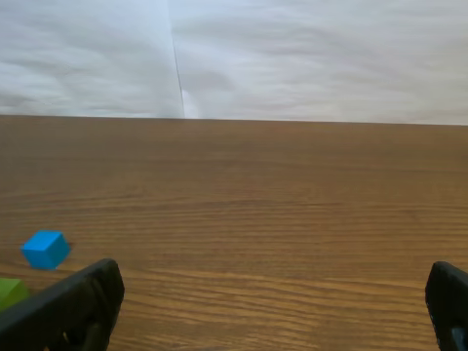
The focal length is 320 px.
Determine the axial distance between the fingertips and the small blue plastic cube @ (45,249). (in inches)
Something like 6.5 in.

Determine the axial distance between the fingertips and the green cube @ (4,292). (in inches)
Something like 4.3 in.

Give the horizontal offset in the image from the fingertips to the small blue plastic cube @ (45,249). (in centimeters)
Roughly 22.6 cm to the left.

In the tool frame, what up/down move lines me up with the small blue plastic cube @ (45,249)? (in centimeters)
Move 13.4 cm down.

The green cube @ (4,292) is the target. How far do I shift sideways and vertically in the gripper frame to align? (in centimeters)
The gripper should go 22.6 cm to the left and 13.4 cm down.

